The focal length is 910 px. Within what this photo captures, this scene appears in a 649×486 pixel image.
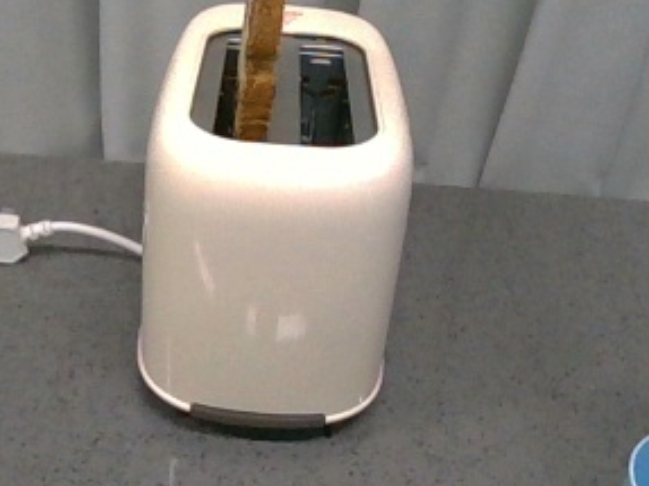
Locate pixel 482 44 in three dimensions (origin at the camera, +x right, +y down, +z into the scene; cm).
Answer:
(11.7, -14.8, 69.1)

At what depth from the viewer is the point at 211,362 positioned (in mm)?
457

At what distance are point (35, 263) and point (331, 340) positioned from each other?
9.75 inches

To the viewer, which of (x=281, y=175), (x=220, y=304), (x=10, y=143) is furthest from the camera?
(x=10, y=143)

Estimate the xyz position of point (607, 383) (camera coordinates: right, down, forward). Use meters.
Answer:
(0.170, 0.085, 0.564)

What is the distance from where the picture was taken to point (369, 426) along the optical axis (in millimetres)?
507

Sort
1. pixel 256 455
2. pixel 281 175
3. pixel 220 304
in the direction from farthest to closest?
pixel 256 455
pixel 220 304
pixel 281 175

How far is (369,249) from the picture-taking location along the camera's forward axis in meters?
0.434

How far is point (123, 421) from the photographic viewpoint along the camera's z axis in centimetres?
48.6

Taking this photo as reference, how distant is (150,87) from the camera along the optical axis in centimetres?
69.9

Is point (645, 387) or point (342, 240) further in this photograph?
point (645, 387)

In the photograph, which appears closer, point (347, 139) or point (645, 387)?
point (347, 139)

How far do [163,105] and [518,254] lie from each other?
1.094 feet

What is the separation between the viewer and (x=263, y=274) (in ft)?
1.406

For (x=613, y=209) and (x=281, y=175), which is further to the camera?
(x=613, y=209)

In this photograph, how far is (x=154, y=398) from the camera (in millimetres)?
503

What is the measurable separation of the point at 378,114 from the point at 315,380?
0.139m

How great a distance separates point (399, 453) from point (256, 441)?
0.253ft

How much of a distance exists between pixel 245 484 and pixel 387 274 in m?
0.130

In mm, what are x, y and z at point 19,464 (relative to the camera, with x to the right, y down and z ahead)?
(-157, 114, 450)

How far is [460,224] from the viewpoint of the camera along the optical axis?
2.310 ft

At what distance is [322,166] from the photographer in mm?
410

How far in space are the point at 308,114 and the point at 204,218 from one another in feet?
0.519
